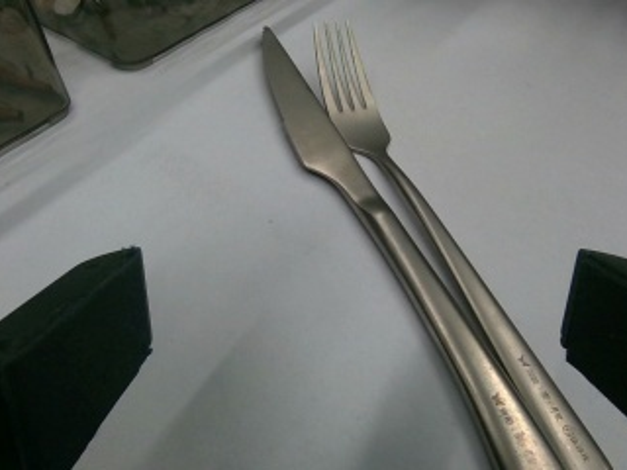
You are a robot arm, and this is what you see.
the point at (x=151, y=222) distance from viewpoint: 14.8 cm
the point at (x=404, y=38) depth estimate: 24.0 cm
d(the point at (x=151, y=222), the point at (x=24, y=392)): 9.9 cm
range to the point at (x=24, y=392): 5.4 cm
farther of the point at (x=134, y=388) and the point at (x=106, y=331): The point at (x=134, y=388)
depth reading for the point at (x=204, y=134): 17.6 cm
